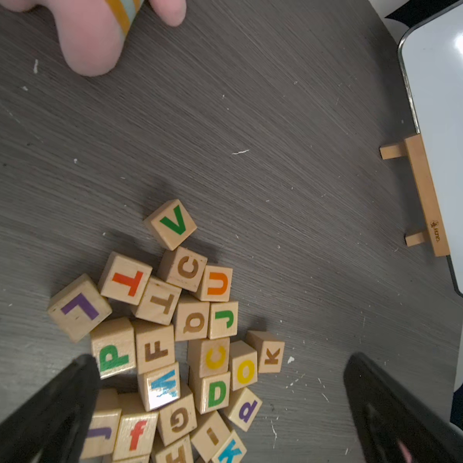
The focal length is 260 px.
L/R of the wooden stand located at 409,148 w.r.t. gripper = right
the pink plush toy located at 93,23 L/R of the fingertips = left
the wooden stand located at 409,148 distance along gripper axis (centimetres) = 32.9
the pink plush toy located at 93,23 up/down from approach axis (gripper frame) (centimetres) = up 12.1
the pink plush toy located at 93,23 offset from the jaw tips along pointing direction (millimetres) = 138
